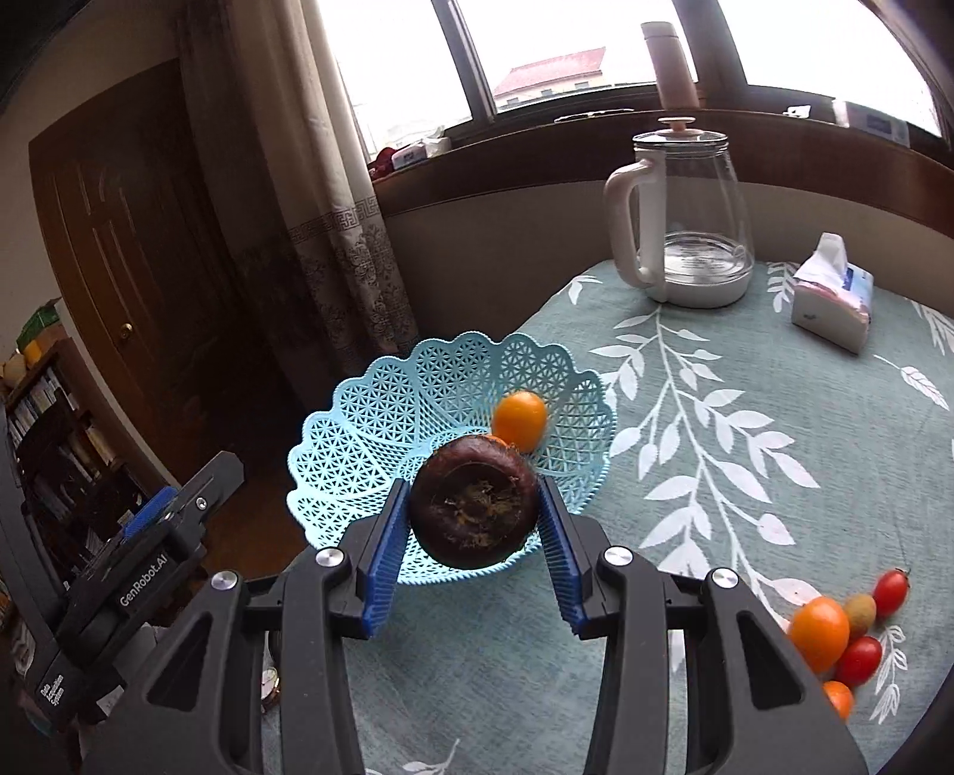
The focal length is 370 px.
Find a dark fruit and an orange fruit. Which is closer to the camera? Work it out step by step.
Dark fruit: at (474, 501), depth ~ 10.7 cm
Orange fruit: at (520, 421), depth ~ 24.6 cm
Depths: 10.7 < 24.6
Closer: dark fruit
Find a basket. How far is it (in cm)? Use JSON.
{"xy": [370, 453], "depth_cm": 28.5}
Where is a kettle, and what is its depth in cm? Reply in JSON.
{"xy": [686, 221], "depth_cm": 31.4}
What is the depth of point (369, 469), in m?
0.275
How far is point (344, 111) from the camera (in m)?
0.667
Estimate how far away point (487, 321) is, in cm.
91.5
